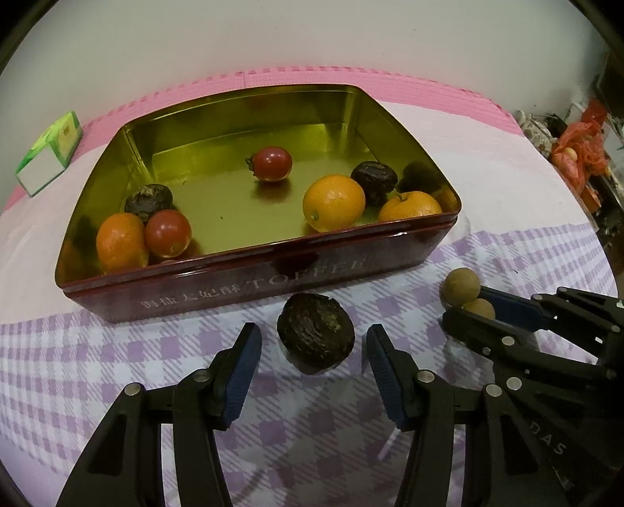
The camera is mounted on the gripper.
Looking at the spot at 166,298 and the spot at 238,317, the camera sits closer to the spot at 166,298.
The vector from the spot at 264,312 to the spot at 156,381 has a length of 77mm.
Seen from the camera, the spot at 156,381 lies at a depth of 102mm.
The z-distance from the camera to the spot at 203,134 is 207mm.
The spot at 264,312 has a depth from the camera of 131mm.
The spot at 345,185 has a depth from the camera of 142mm.
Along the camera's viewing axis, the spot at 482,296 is 130mm out.
